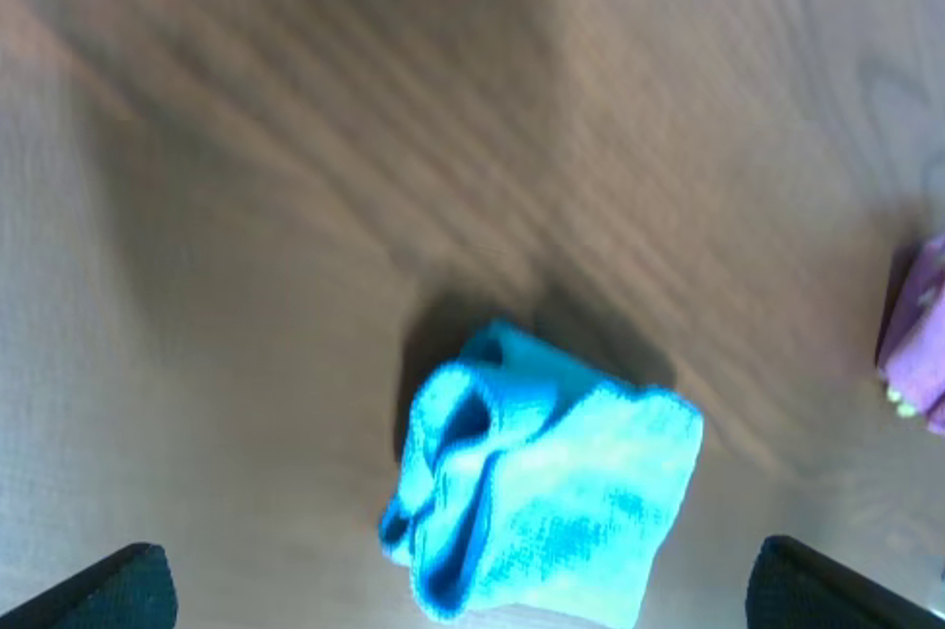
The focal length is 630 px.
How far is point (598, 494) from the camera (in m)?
0.270
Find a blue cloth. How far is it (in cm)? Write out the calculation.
Location: (550, 453)
Endpoints: (488, 606), (581, 363)
Apparent size = sqrt((581 - 488)^2 + (606 - 363)^2) = 260 px
Actual size: about 10.2 cm
Distance = focal length * actual size / apparent size = 630 * 10.2 / 260 = 24.7 cm
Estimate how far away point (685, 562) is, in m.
0.413
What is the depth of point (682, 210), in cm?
31.6
